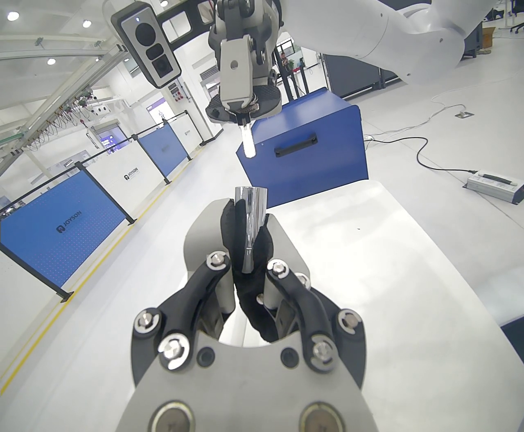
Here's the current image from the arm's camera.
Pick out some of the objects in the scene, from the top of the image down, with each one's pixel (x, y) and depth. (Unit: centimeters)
1. dark gray cabinet: [346, 76], 333.7 cm
2. white barrier panel: [182, 126], 556.1 cm
3. blue barrier panel: [162, 145], 462.4 cm
4. blue box: [315, 145], 63.3 cm
5. white barrier panel: [128, 174], 370.6 cm
6. blue barrier panel: [55, 233], 255.8 cm

